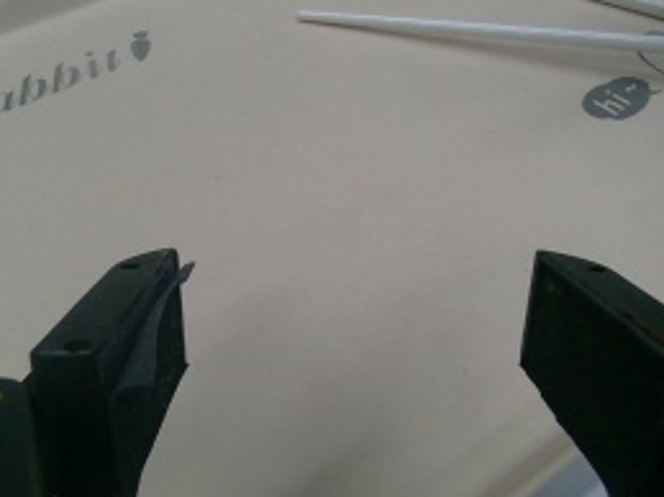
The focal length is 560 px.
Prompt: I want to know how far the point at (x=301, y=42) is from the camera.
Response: 23.7 cm.

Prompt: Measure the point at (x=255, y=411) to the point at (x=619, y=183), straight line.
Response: 14.4 cm.

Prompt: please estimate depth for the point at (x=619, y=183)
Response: 19.5 cm.

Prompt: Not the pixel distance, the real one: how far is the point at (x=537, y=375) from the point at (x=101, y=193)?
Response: 15.1 cm.

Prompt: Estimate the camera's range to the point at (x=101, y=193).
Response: 18.7 cm.

